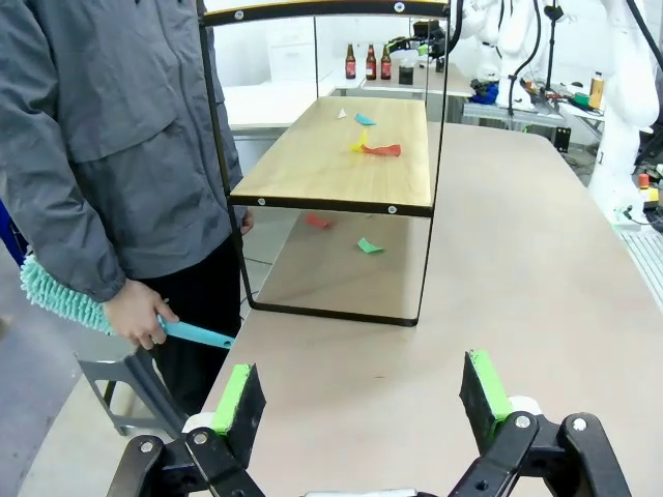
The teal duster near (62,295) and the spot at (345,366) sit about 0.48 meters from each other.
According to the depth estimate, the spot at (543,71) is 2.41 meters from the camera.
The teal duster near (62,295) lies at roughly 0.50 meters from the camera.
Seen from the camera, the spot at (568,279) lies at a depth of 0.48 meters.
